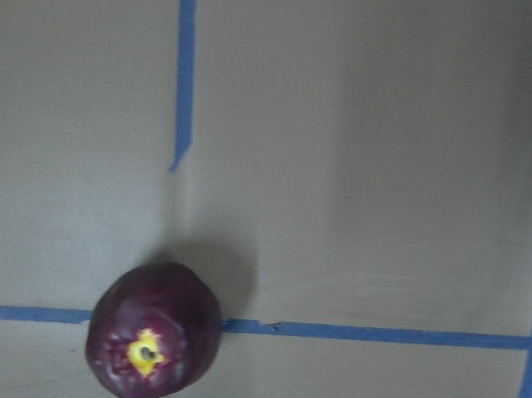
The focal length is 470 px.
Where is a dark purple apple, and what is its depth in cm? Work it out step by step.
Position in the image: (156, 324)
Endpoints: (103, 384), (203, 284)
Apparent span = sqrt((203 - 103)^2 + (384 - 284)^2) = 141 px
Actual span ≈ 7.6 cm
Depth = focal length * actual span / apparent span = 470 * 7.6 / 141 = 25.3 cm
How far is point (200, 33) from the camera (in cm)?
27.7
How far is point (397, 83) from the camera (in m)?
0.284
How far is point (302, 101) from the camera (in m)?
0.285
